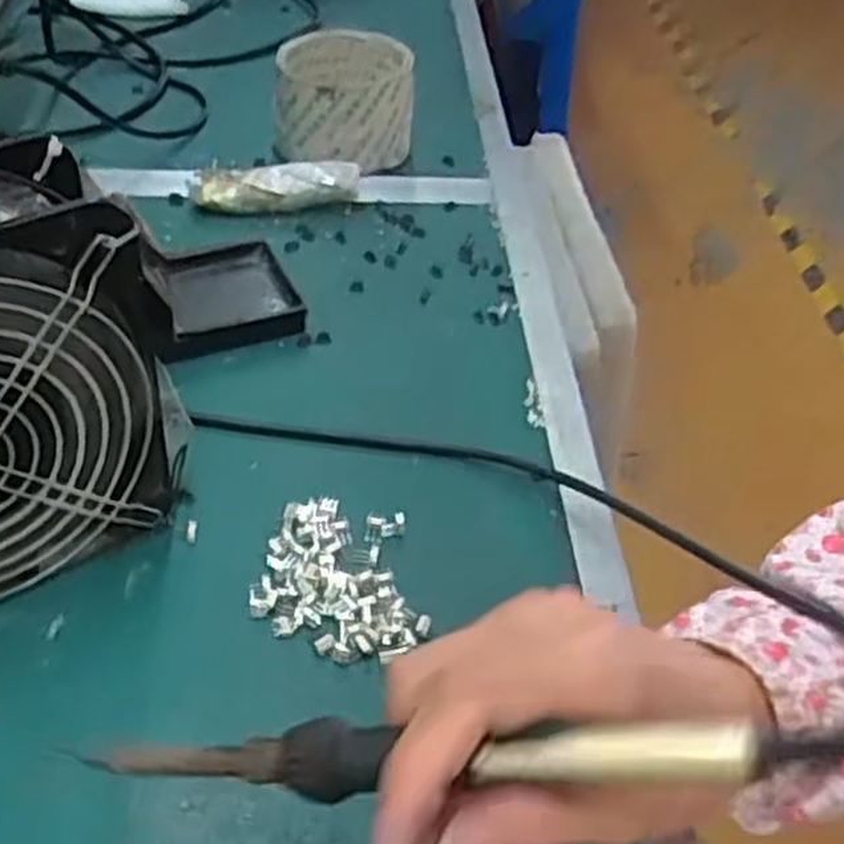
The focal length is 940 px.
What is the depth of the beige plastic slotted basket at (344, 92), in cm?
58.7
